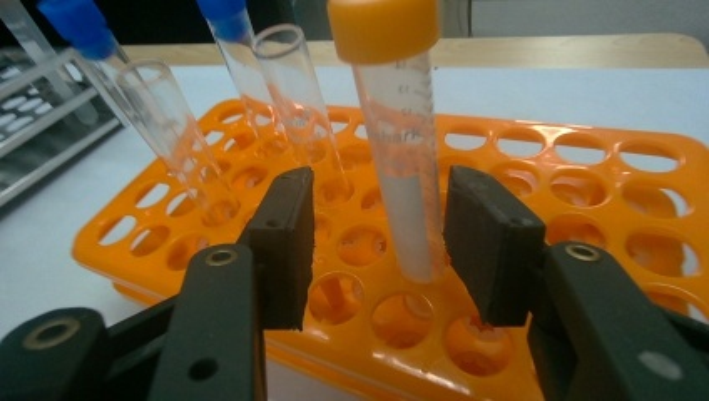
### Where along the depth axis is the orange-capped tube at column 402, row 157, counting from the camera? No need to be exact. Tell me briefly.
The camera is 3 in from the orange-capped tube at column 402, row 157.

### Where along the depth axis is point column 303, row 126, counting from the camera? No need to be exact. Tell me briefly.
The camera is 5 in from point column 303, row 126.

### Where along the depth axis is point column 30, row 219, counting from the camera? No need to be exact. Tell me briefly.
The camera is 10 in from point column 30, row 219.

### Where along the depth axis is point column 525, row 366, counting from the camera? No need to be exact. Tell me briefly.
The camera is 4 in from point column 525, row 366.

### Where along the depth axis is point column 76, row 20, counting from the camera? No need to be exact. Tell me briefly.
The camera is 5 in from point column 76, row 20.

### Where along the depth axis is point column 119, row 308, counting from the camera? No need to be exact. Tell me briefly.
The camera is 8 in from point column 119, row 308.

